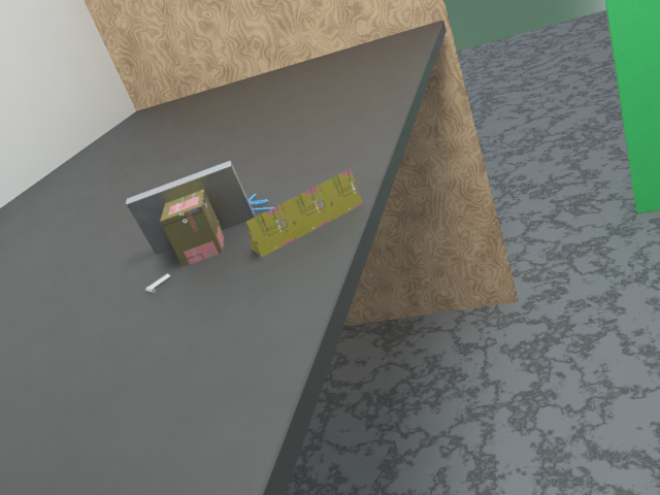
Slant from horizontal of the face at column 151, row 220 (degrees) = 80
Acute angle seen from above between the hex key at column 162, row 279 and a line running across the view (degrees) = 47
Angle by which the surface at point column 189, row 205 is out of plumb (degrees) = 88
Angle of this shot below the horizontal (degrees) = 25
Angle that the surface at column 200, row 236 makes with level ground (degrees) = 90
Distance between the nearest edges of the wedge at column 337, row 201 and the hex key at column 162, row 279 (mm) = 107
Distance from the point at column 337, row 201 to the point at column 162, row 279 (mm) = 237
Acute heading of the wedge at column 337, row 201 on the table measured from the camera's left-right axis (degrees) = 27
